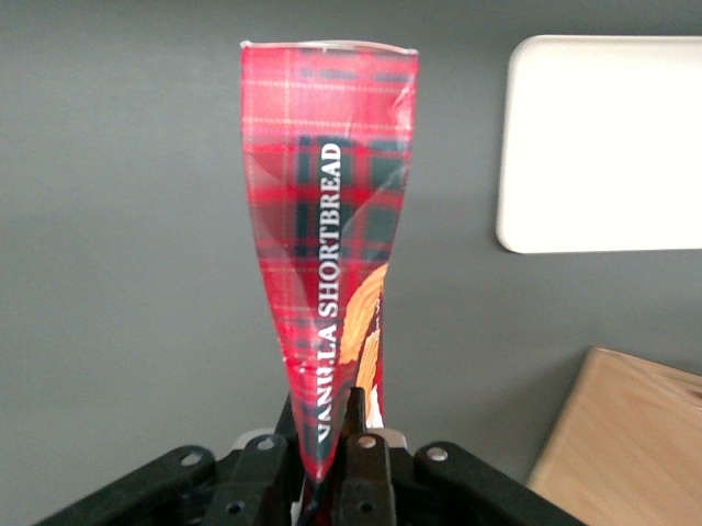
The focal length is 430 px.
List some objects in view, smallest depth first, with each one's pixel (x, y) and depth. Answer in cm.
1. white tray: [602, 150], 54.3 cm
2. light wooden block: [624, 448], 55.3 cm

